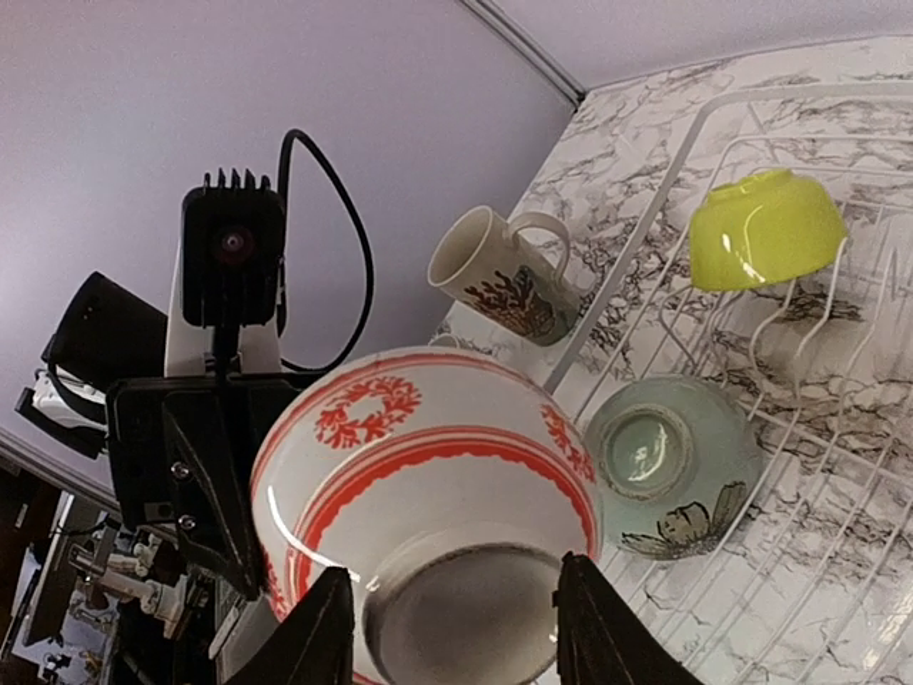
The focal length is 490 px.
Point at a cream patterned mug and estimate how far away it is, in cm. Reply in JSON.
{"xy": [507, 278], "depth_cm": 44.2}
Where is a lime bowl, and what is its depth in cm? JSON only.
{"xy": [763, 229], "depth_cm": 22.1}
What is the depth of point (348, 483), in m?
0.103
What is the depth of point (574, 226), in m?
0.577
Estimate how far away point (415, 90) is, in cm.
71.7
